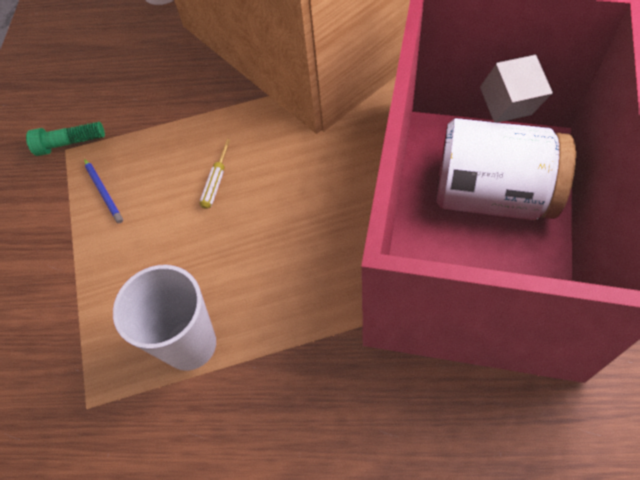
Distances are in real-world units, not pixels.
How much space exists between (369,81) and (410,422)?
0.383 metres

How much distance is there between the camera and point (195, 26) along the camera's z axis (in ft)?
2.433

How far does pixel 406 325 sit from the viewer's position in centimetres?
47.4

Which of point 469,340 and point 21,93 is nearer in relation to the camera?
point 469,340

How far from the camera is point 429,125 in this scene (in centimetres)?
66.0

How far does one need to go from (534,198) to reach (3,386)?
1.744 feet

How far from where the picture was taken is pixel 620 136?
18.72 inches

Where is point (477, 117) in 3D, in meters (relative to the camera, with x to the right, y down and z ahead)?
(0.181, -0.140, 0.658)

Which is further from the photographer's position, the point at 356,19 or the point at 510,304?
the point at 356,19

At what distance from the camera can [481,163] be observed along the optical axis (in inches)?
20.83

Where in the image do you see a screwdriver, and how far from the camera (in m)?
(213, 180), 0.630 m

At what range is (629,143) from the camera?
0.452 metres

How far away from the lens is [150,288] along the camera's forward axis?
501mm

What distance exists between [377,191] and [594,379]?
27.4 cm

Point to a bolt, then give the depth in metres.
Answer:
(62, 137), 0.664 metres

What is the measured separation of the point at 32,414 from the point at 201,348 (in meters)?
0.177

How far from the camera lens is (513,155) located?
0.525m

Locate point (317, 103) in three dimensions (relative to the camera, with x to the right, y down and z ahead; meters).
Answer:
(-0.003, -0.150, 0.629)

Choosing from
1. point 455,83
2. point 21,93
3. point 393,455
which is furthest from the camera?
point 21,93
